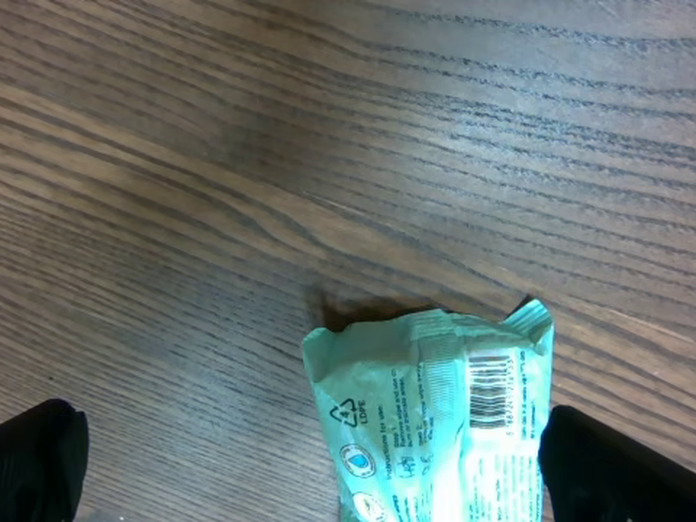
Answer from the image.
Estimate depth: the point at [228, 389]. 7.1 inches
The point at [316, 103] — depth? 5.9 inches
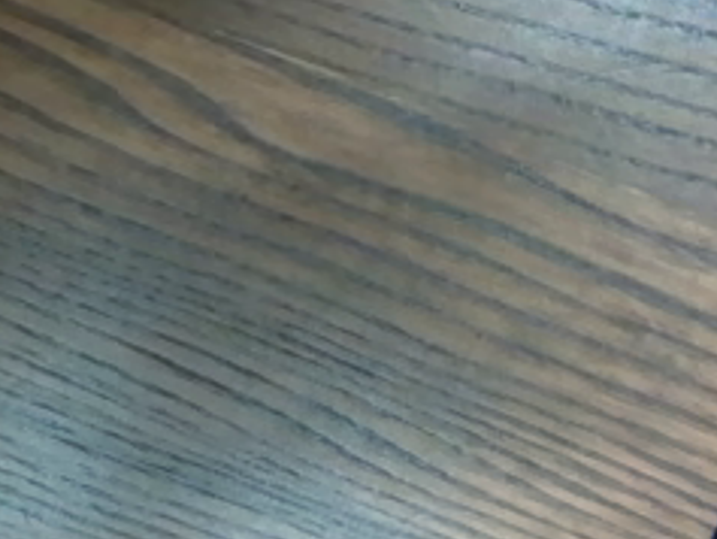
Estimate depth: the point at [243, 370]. 6.9 inches
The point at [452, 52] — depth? 6.2 inches
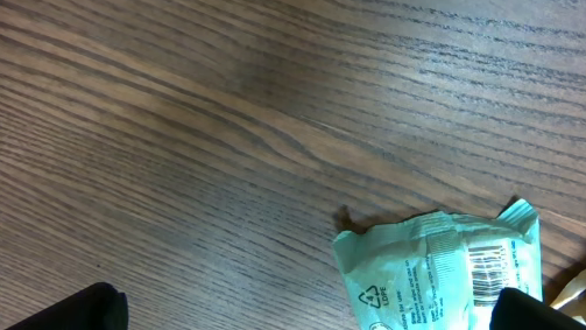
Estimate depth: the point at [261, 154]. 6.5 inches
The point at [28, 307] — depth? 8.1 inches
